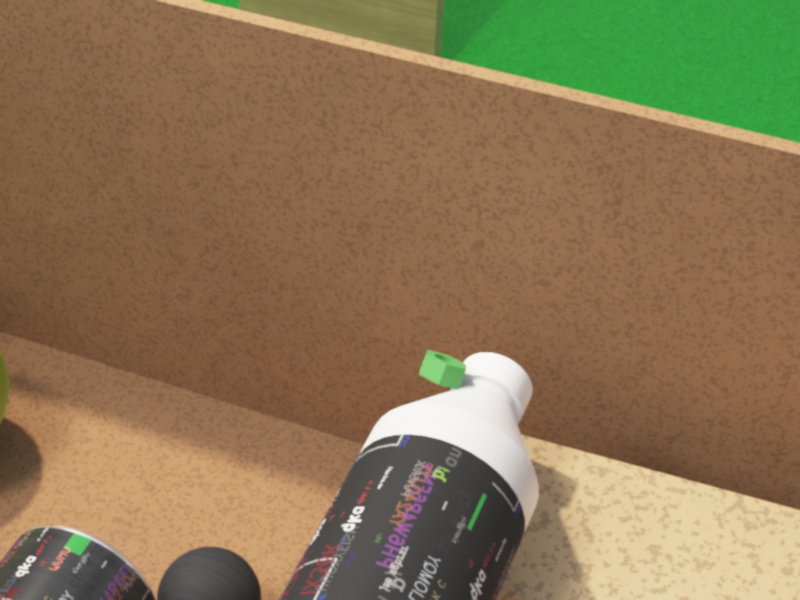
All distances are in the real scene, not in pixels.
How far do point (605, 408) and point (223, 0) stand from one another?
2016 millimetres

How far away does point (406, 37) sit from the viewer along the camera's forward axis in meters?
2.338

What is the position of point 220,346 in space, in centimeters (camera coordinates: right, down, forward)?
(-8.5, 2.2, 71.3)

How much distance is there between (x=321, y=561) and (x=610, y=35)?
2.107 meters

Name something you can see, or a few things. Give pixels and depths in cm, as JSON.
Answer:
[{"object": "bottle", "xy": [430, 498], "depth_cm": 51.0}]

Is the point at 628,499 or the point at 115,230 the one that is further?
the point at 115,230

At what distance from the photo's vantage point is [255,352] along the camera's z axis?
706 mm

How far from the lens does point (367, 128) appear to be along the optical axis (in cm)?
60.0

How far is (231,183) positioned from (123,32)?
0.078 meters

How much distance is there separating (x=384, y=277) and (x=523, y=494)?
143 millimetres

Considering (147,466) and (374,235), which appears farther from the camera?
(147,466)

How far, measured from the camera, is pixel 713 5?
8.498 ft

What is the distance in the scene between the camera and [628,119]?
55.2 centimetres

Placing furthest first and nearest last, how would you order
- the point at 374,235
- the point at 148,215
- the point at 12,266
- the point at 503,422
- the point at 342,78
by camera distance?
the point at 12,266 > the point at 148,215 > the point at 374,235 > the point at 342,78 > the point at 503,422

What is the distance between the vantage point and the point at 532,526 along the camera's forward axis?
0.586m

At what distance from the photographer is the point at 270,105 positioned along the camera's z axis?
0.611 metres

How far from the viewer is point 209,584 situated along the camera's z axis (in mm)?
601

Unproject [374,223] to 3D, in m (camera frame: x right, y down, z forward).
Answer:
(-0.011, -0.032, 0.629)
